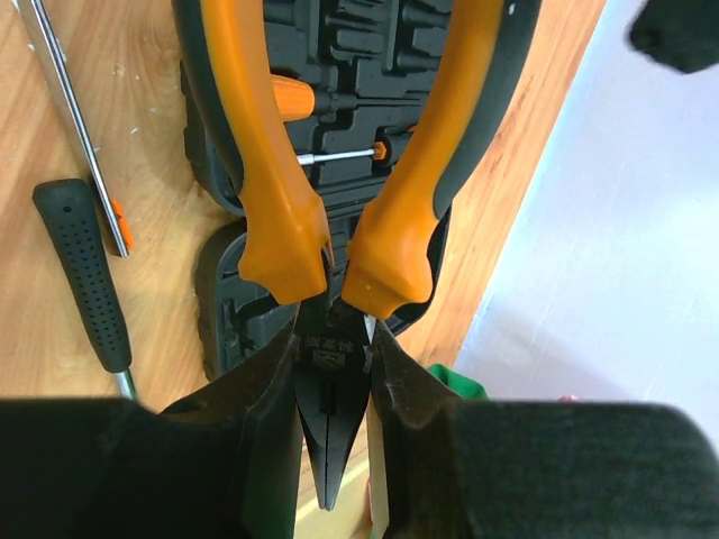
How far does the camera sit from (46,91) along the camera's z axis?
185 millimetres

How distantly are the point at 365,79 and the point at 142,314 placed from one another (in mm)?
204

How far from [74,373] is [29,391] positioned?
21 millimetres

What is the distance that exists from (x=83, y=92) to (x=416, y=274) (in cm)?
19.3

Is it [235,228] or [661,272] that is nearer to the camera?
[235,228]

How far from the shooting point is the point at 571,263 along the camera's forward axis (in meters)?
0.613

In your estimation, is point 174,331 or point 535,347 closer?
point 174,331

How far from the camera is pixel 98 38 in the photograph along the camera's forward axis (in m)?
0.192

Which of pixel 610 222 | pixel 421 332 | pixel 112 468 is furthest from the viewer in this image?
pixel 610 222

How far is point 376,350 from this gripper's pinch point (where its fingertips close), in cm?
4.2

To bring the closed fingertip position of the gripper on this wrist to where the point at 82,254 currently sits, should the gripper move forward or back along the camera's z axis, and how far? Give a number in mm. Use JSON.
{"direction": "forward", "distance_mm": 55}

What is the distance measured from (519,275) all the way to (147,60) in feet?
1.874

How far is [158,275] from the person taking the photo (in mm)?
254

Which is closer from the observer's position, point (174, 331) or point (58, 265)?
point (58, 265)

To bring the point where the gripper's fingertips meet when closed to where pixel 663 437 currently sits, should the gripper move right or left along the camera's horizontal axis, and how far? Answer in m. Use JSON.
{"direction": "right", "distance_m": 0.029}

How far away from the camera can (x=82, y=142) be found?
193mm

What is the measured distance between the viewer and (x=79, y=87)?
19.3 centimetres

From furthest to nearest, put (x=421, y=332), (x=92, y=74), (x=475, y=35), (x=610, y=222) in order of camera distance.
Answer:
(x=610, y=222)
(x=421, y=332)
(x=92, y=74)
(x=475, y=35)

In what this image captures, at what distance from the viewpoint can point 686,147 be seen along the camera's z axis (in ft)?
1.818

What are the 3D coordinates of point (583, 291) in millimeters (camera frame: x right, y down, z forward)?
(313, 34, 599)

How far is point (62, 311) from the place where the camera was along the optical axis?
0.723ft

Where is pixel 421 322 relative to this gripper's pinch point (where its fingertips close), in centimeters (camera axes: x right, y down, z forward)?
(8.6, 4.9, 38.3)

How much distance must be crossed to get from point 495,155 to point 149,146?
1.370 feet

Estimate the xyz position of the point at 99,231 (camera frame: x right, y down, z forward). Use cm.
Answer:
(-12.4, -1.7, 20.9)

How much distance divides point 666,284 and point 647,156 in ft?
0.566

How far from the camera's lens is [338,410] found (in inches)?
4.39

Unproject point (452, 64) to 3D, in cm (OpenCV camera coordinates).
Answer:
(1.5, -3.1, 6.7)
